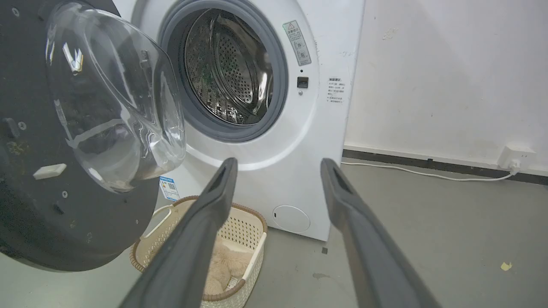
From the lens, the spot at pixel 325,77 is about 39.0 centimeters away.
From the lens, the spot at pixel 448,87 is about 76.8 centimeters away.
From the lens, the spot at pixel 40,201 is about 17.9 centimeters away.
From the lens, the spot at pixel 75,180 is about 22.0 centimeters away.
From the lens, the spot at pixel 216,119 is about 62.9 centimeters away.
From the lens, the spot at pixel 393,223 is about 70.4 centimeters away.
